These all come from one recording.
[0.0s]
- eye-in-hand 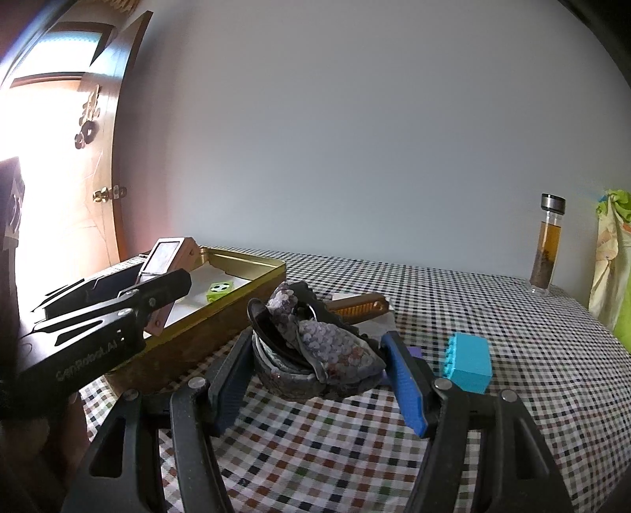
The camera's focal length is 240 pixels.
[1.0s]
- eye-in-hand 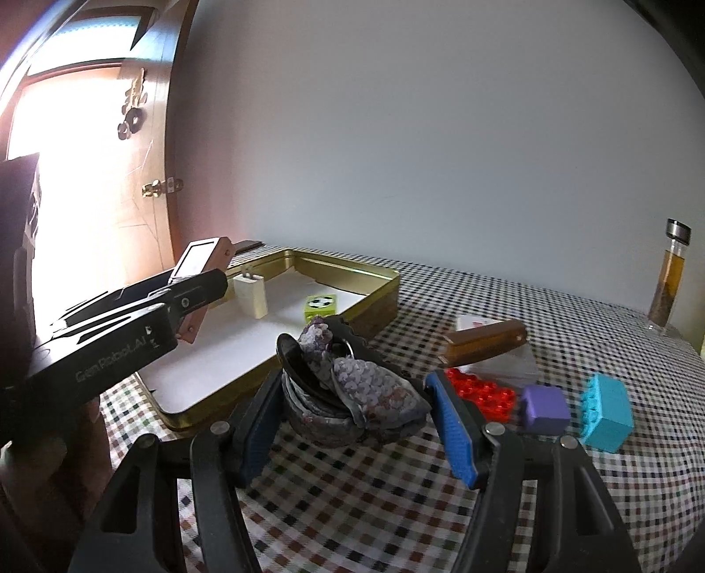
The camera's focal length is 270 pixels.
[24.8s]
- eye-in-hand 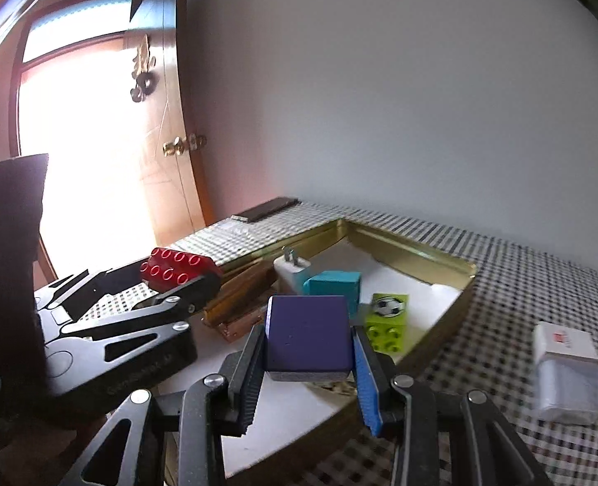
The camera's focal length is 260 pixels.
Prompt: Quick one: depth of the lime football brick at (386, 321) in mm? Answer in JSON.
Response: {"answer_mm": 171}

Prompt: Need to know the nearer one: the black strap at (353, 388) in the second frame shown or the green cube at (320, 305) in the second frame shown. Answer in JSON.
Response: {"answer": "black strap"}

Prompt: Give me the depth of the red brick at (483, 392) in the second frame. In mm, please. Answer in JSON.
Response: {"answer_mm": 174}

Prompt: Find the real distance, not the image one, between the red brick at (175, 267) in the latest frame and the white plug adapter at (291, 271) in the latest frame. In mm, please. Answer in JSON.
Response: {"answer_mm": 101}

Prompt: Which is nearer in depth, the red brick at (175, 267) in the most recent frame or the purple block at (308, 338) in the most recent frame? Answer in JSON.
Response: {"answer": "purple block"}

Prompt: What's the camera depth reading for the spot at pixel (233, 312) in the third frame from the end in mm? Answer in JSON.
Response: {"answer_mm": 250}

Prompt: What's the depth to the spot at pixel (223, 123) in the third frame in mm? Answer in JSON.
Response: {"answer_mm": 769}

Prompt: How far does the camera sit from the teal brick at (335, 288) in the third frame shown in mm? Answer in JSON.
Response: {"answer_mm": 190}

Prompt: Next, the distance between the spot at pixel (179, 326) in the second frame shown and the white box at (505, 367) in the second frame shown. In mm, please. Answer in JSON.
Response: {"answer_mm": 234}

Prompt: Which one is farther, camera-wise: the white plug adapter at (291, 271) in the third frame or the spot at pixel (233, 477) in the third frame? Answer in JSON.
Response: {"answer": "white plug adapter at (291, 271) in the third frame"}

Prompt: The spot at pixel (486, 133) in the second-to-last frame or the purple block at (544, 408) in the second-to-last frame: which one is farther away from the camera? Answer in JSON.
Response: {"answer": "spot at pixel (486, 133) in the second-to-last frame"}

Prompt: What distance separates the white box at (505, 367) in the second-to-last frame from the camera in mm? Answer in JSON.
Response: {"answer_mm": 195}

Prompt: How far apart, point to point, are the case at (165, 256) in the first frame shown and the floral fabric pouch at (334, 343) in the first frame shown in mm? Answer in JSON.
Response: {"answer_mm": 133}

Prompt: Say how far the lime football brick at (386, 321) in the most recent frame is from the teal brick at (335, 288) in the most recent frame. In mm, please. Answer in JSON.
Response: {"answer_mm": 47}

